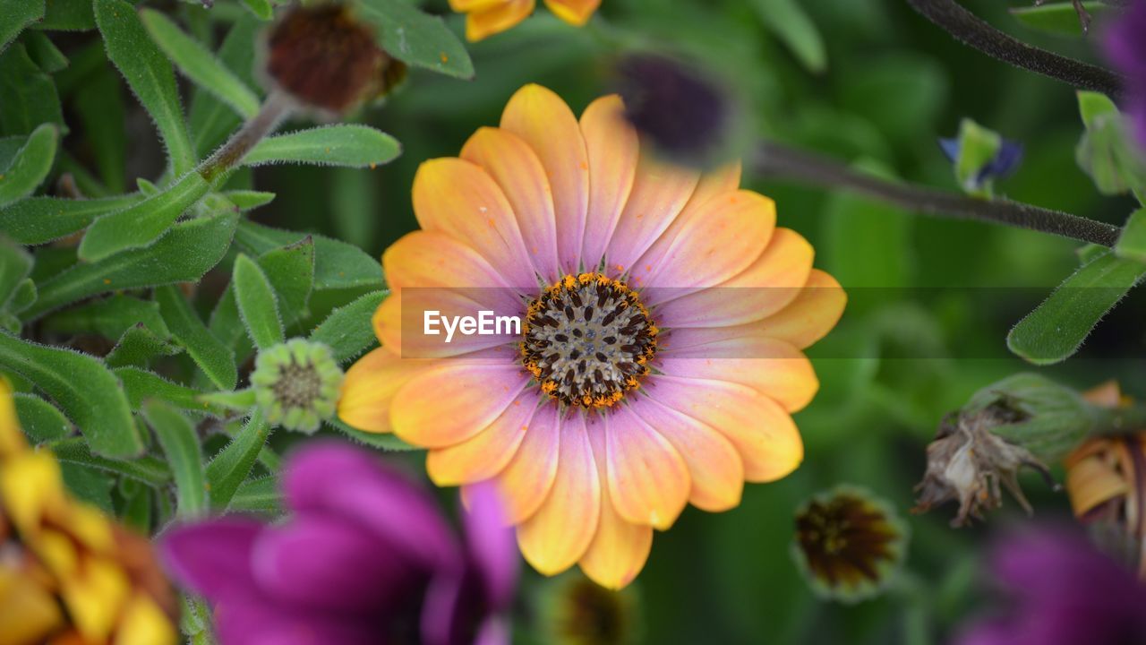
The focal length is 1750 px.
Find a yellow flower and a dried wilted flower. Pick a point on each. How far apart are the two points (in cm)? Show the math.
Yellow flower: pixel (594, 337), depth ≈ 21.2 cm
Dried wilted flower: pixel (1001, 443), depth ≈ 20.1 cm
Offset across the image ≈ 4.8 cm
Depth offset = 21.2 - 20.1 = 1.1 cm
Straight-line distance = √(offset across the image² + depth offset²) = √(4.8² + 1.1²) = 4.9 cm
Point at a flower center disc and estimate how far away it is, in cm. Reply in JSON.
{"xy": [588, 339], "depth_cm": 21.2}
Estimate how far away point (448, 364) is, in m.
0.20
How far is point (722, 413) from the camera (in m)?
0.20
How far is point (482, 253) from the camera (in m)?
0.20
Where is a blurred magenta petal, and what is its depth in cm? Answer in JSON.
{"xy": [368, 501], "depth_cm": 15.4}
